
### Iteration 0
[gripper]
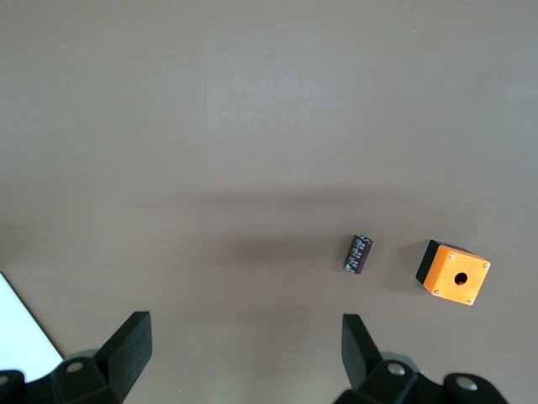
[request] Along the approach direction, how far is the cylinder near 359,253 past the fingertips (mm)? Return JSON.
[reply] {"value_mm": 373}
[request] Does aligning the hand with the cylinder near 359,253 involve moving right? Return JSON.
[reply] {"value": true}

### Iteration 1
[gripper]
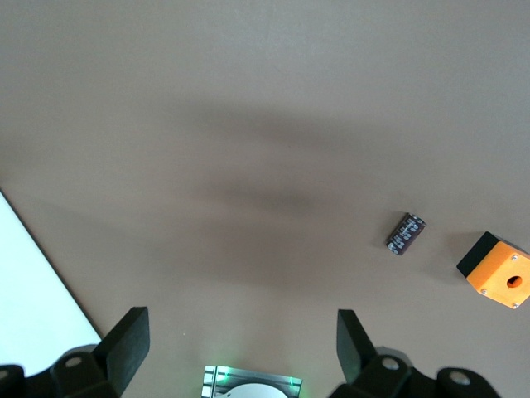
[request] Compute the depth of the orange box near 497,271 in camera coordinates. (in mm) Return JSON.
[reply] {"value_mm": 452}

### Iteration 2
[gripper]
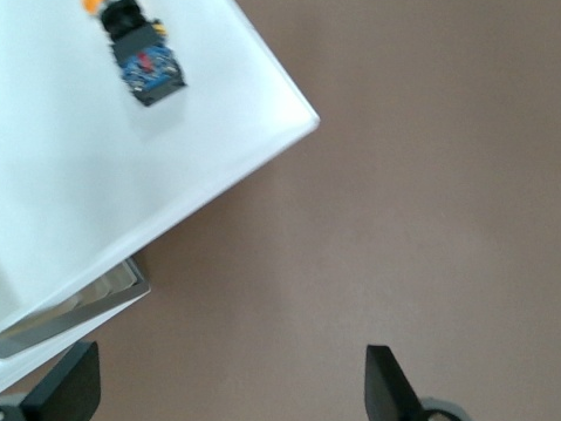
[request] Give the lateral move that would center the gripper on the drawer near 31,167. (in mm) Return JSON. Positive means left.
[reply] {"left_mm": 150}
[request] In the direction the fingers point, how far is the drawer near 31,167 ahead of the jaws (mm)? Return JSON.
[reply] {"value_mm": 157}
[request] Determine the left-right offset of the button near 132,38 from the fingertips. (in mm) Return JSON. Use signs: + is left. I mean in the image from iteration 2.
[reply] {"left_mm": 73}
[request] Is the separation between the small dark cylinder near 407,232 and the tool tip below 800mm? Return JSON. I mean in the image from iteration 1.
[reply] {"value": true}
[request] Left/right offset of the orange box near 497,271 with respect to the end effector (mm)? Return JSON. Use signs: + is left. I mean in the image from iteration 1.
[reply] {"left_mm": -342}
